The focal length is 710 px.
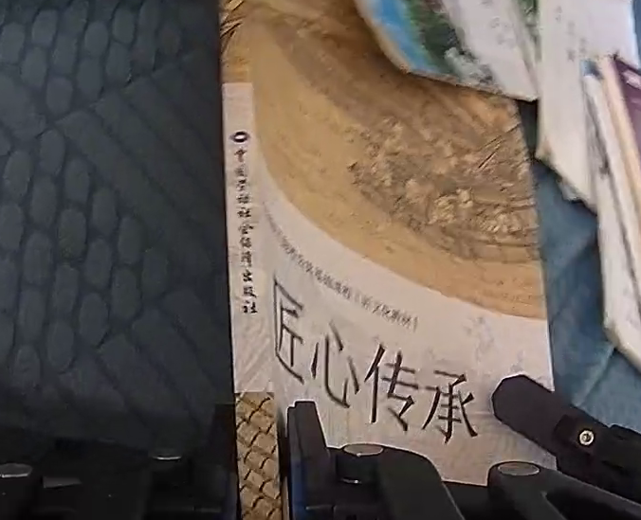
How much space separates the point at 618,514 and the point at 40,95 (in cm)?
18.4

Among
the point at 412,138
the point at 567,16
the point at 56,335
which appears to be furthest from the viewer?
the point at 567,16

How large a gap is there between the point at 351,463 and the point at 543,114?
0.306 metres

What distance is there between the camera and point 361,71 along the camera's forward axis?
0.256 m

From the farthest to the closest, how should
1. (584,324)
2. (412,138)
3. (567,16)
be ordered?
(567,16), (584,324), (412,138)

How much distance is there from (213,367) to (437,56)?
0.170 m

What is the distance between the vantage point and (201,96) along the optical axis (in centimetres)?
23.0

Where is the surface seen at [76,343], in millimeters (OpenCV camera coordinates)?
(-67, 23, 184)

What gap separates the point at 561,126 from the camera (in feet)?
1.243

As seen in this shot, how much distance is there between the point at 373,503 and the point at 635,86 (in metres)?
0.449

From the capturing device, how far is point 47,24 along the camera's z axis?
0.648ft

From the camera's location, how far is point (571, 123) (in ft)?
1.277

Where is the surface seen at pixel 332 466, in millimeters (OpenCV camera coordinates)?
(2, 32, 106)

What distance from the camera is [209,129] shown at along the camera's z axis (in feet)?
0.751

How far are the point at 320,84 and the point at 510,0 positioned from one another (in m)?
0.206

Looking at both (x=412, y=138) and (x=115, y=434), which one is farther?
(x=412, y=138)

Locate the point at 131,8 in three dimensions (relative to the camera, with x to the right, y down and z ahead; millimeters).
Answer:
(-63, -85, 218)

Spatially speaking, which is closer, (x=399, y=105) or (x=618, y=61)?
(x=399, y=105)

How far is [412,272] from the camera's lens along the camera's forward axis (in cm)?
23.8

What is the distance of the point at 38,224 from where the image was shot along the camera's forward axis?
0.601ft

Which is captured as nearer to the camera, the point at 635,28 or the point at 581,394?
the point at 581,394

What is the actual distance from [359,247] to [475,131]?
0.349 ft

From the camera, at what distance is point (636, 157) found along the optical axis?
42.2 cm
